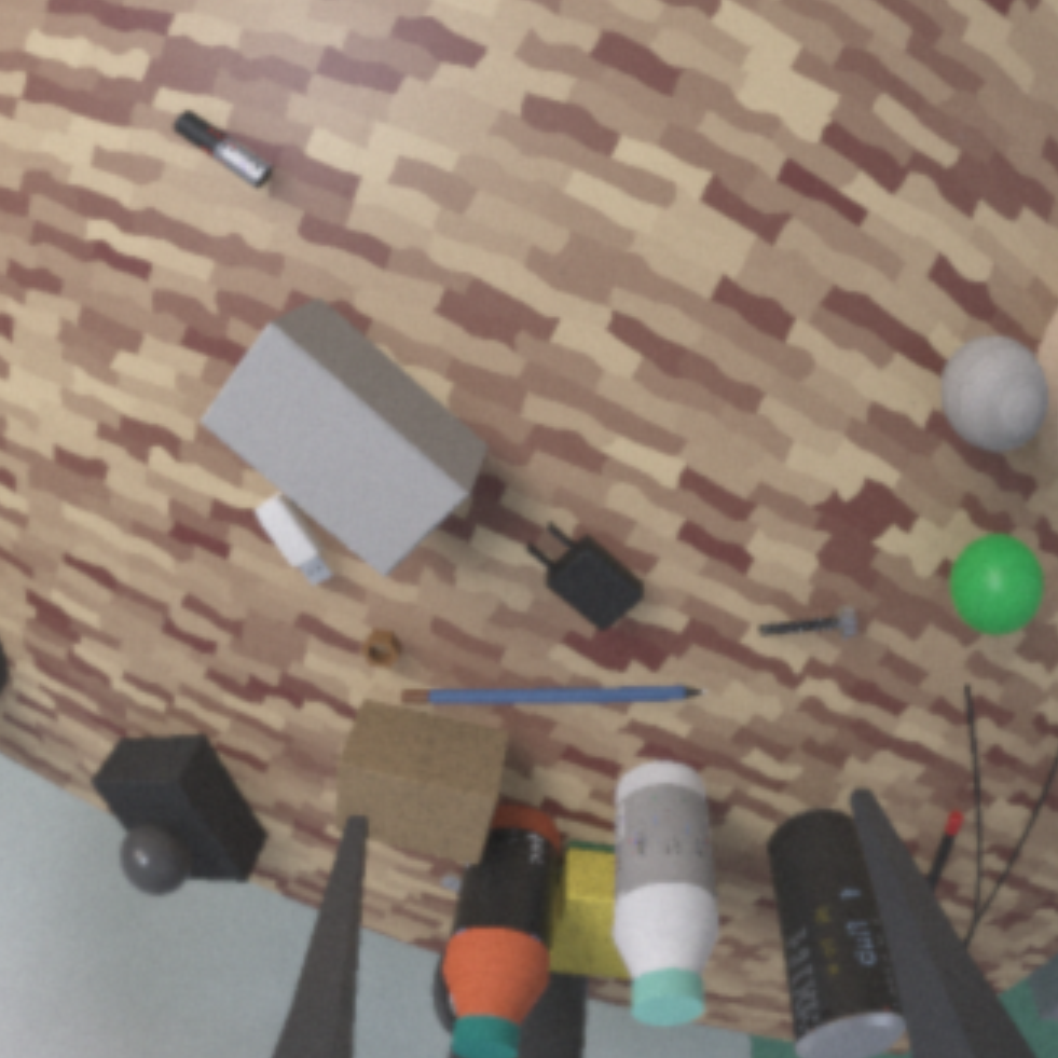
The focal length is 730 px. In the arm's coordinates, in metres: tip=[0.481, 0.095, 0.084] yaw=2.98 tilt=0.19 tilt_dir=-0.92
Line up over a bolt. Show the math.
Bolt: at (813, 626)
Going straight down, the gripper lands at: (613, 477)
Offset right in the image ≈ 0.091 m
Offset up in the image ≈ -0.060 m
Image right, in the arm's axes = (cos(yaw), sin(yaw)) = (cos(2.98), sin(2.98)) = (-0.987, 0.161)
Image up, in the arm's axes = (-sin(yaw), cos(yaw)) = (-0.161, -0.987)
Move = offset right · image right + offset up · image up = 0.091 · (-0.987, 0.161) + (-0.060) · (-0.161, -0.987) = (-0.080, 0.074) m
New position = tip + move = (0.481, 0.095) + (-0.080, 0.074) = (0.401, 0.169) m
Length of the move = √((-0.080)² + 0.074²) = 0.109 m
Lined up already (within 0.02 m)? 0.109 ≥ 0.02, so no
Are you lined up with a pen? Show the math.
Pen: at (548, 697)
Going straight down, the gripper lands at: (613, 477)
Offset right in the image ≈ -0.023 m
Offset up in the image ≈ -0.106 m
Image right, in the arm's axes = (cos(yaw), sin(yaw)) = (cos(2.98), sin(2.98)) = (-0.987, 0.161)
Image up, in the arm's axes = (-sin(yaw), cos(yaw)) = (-0.161, -0.987)
Move = offset right · image right + offset up · image up = -0.023 · (-0.987, 0.161) + (-0.106) · (-0.161, -0.987) = (0.040, 0.101) m
New position = tip + move = (0.481, 0.095) + (0.040, 0.101) = (0.521, 0.196) m
Length of the move = √(0.040² + 0.101²) = 0.109 m
Lined up (within 0.02 m)? 0.109 ≥ 0.02, so no
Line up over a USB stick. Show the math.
USB stick: at (296, 538)
Going straight down, the gripper lands at: (613, 477)
Offset right in the image ≈ -0.131 m
Offset up in the image ≈ -0.027 m
Image right, in the arm's axes = (cos(yaw), sin(yaw)) = (cos(2.98), sin(2.98)) = (-0.987, 0.161)
Image up, in the arm's axes = (-sin(yaw), cos(yaw)) = (-0.161, -0.987)
Move = offset right · image right + offset up · image up = -0.131 · (-0.987, 0.161) + (-0.027) · (-0.161, -0.987) = (0.134, 0.006) m
New position = tip + move = (0.481, 0.095) + (0.134, 0.006) = (0.615, 0.101) m
Length of the move = √(0.134² + 0.006²) = 0.134 m
Lined up already (within 0.02 m)? 0.134 ≥ 0.02, so no
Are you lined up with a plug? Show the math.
Plug: at (590, 580)
Going straight down, the gripper lands at: (613, 477)
Offset right in the image ≈ -0.007 m
Offset up in the image ≈ -0.039 m
Image right, in the arm's axes = (cos(yaw), sin(yaw)) = (cos(2.98), sin(2.98)) = (-0.987, 0.161)
Image up, in the arm's axes = (-sin(yaw), cos(yaw)) = (-0.161, -0.987)
Move = offset right · image right + offset up · image up = -0.007 · (-0.987, 0.161) + (-0.039) · (-0.161, -0.987) = (0.013, 0.037) m
New position = tip + move = (0.481, 0.095) + (0.013, 0.037) = (0.494, 0.132) m
Length of the move = √(0.013² + 0.037²) = 0.039 m
Lined up (within 0.02 m)? 0.039 ≥ 0.02, so no
